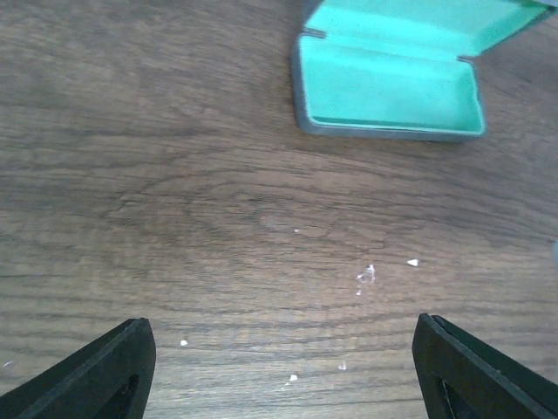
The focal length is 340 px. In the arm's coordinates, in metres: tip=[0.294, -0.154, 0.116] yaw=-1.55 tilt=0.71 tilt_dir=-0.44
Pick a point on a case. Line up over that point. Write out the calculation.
Case: pixel (384, 69)
Where the gripper would land: (217, 308)
Offset right in the image ≈ 0.122 m
Offset up in the image ≈ 0.172 m
Image right, in the arm's axes = (cos(yaw), sin(yaw)) = (cos(-1.55), sin(-1.55)) = (0.021, -1.000)
Image up, in the arm's axes = (-sin(yaw), cos(yaw)) = (1.000, 0.021)
Move = offset right · image right + offset up · image up = 0.122 · (0.021, -1.000) + 0.172 · (1.000, 0.021) = (0.175, -0.118) m
Target = tip + move = (0.294, -0.154) + (0.175, -0.118) = (0.469, -0.272) m
Length of the move = √(0.175² + (-0.118)²) = 0.211 m
Already lined up (within 0.02 m)? 0.211 ≥ 0.02, so no
